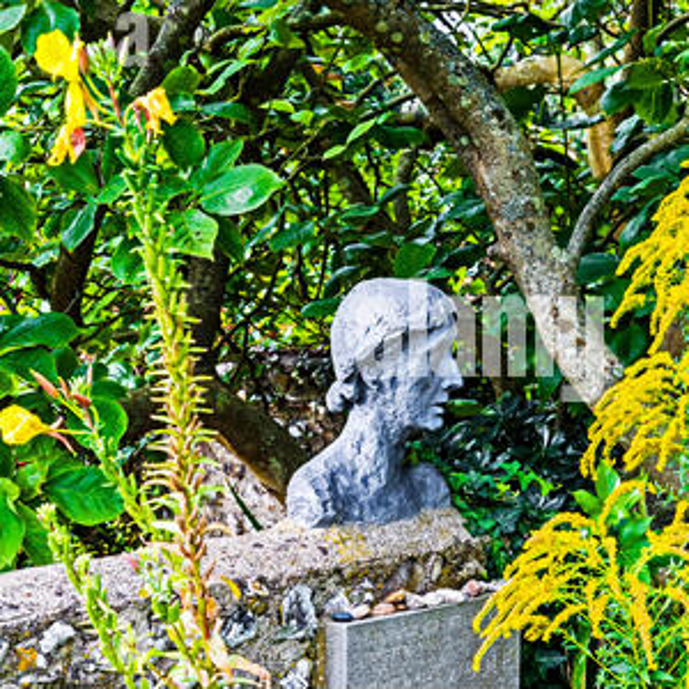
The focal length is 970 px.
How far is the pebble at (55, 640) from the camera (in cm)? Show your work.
Edges: (39, 651), (73, 626)
Actual size: about 6.5 cm
Apparent size = sqrt((73 - 39)^2 + (651 - 626)^2) = 42 px
Depth = focal length * actual size / apparent size = 970 * 6.5 / 42 = 150.1 cm
